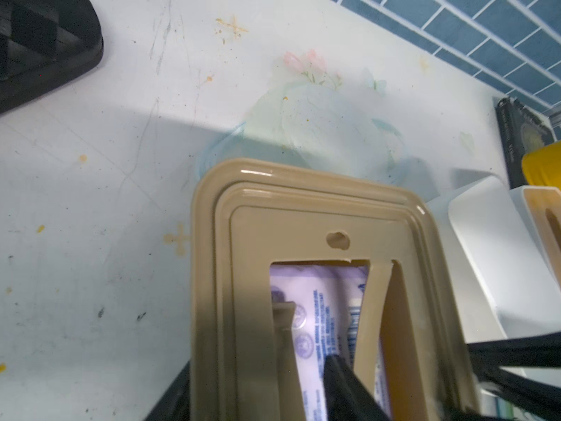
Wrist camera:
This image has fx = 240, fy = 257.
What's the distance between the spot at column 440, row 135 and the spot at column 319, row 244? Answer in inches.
Estimated: 14.8 in.
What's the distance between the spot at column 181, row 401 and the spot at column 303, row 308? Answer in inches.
Estimated: 2.1 in.
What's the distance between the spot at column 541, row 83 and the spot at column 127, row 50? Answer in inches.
Estimated: 30.6 in.
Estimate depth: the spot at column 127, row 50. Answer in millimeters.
It's about 193 mm away.
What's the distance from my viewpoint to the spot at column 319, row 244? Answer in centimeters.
9.8 cm or so.
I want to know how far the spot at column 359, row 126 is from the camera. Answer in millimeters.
Around 298 mm.
